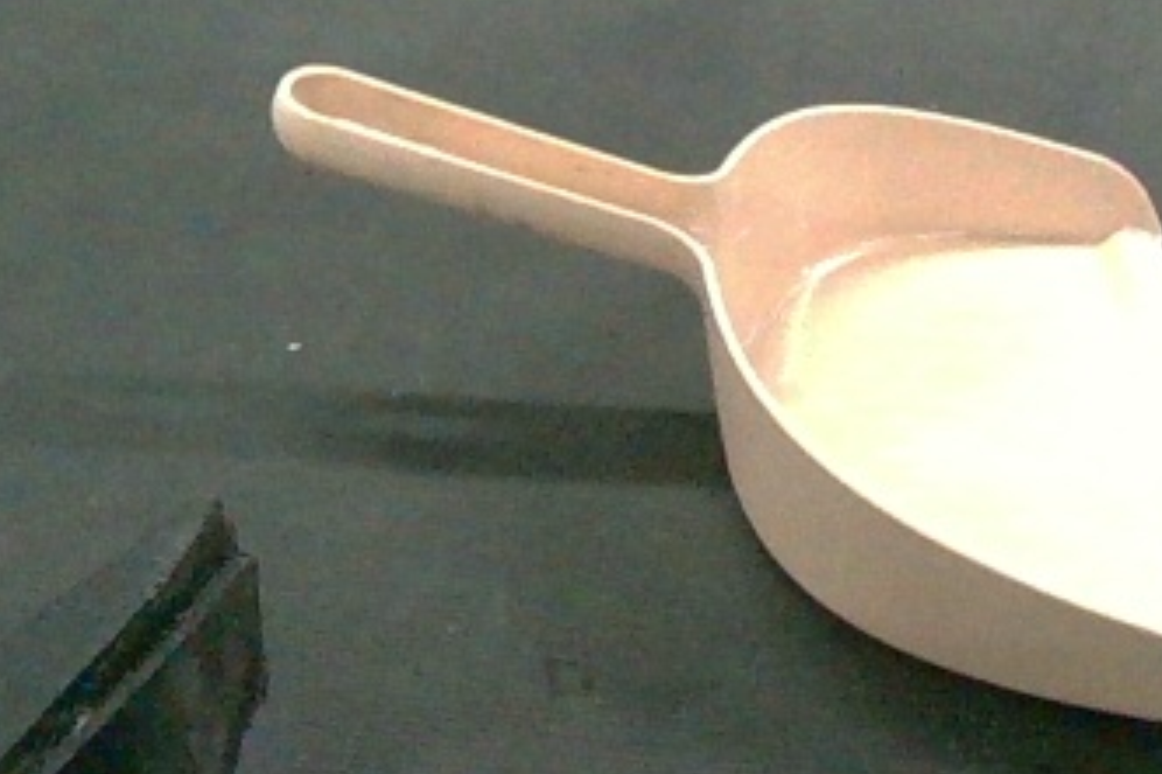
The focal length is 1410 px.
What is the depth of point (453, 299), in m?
0.472
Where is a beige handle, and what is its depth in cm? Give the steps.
Pixel: (355, 124)
Edges: (273, 100), (691, 229)
Size in the image = sqrt((691 - 273)^2 + (229 - 100)^2) = 437 px
Physical size: about 12.1 cm
Depth = focal length * physical size / size in the image = 1410 * 12.1 / 437 = 39.0 cm
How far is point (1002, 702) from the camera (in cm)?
34.3
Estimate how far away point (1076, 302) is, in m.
0.486
